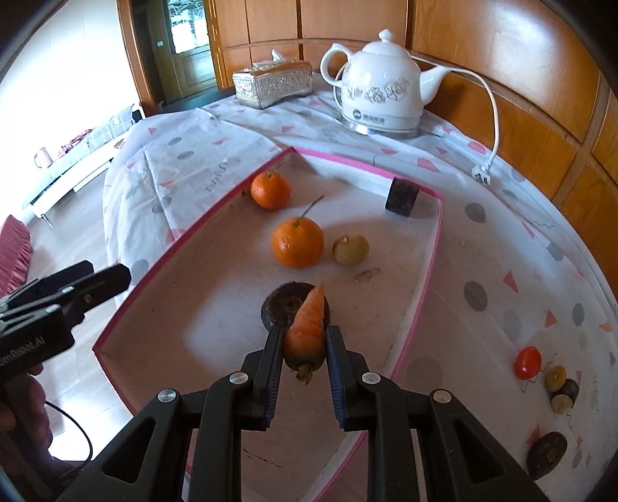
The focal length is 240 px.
Measured from the camera, the surface at column 469, row 223 is 8.6 inches away.
The direct distance between the surface at column 219, row 251 and the surface at column 469, row 223 works out to 10.5 inches.
Between the surface at column 104, row 336 and the surface at column 235, row 250, the more distant from the lens is the surface at column 235, row 250.
In the real scene, the surface at column 116, row 370 and the surface at column 163, row 227 are separated by 6.4 inches, point to point.
